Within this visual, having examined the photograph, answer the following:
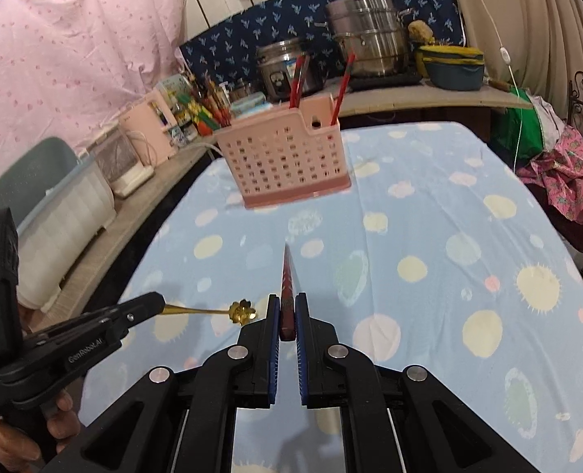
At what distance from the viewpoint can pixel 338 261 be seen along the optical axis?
0.970 ft

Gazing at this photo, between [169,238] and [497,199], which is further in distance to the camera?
[169,238]

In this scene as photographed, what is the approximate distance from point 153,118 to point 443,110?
0.968m

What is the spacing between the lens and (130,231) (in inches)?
18.44

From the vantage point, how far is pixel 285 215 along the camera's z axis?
1.279 feet

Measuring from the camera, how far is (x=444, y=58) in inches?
20.85

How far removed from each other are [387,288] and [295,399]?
0.143 m

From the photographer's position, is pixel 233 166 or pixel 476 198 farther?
pixel 233 166

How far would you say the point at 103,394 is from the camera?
0.750 feet

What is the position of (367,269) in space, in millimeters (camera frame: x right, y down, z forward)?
(85, 36, 274)

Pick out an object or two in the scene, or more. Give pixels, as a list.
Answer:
- dark red chopstick (288, 282)
- gold flower-shaped spoon (242, 312)

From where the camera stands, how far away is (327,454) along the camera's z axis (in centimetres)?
14.6

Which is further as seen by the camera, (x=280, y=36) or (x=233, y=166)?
(x=280, y=36)

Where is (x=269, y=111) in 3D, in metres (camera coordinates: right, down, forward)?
(-0.036, -0.207, 0.384)

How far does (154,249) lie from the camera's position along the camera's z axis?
0.442 meters

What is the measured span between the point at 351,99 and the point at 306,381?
33.55 inches

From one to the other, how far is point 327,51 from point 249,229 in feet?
3.647

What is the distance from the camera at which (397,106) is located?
2.001 ft
